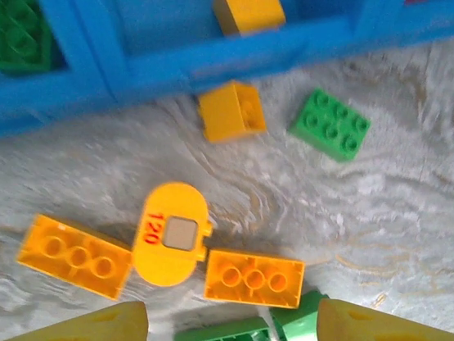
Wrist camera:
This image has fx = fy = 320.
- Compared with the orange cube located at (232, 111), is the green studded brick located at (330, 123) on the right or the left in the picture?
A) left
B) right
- B
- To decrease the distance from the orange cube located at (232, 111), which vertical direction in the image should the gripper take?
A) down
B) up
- B
